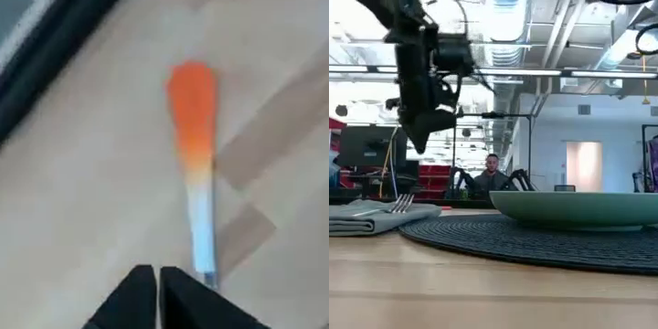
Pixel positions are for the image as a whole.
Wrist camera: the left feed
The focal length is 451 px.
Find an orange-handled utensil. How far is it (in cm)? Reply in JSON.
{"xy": [195, 151], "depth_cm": 22.3}
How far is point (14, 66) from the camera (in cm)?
26.1
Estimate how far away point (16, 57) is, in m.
0.260
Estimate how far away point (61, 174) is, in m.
0.254
